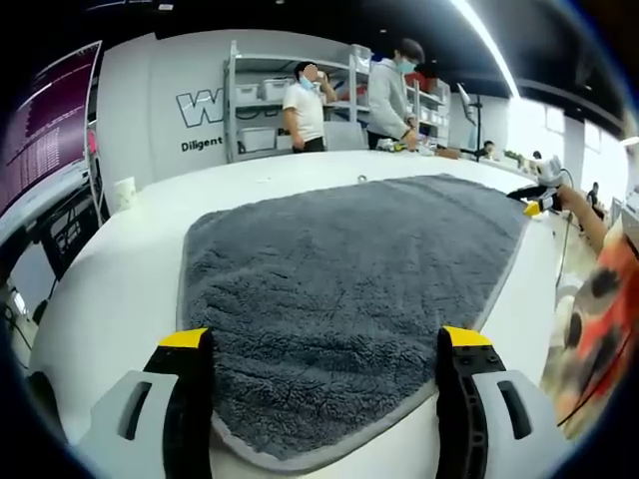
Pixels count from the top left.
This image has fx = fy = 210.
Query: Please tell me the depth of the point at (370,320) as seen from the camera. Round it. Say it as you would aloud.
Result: five inches
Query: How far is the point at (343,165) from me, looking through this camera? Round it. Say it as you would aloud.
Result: twenty-eight inches
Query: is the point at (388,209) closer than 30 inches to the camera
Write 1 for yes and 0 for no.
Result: 1
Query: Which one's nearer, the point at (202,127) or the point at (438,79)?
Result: the point at (202,127)
